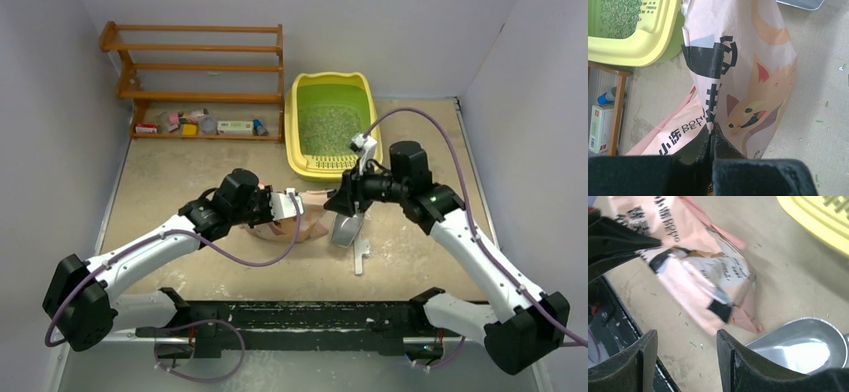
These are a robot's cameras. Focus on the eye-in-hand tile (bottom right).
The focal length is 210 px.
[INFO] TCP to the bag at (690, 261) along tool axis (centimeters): 8.4
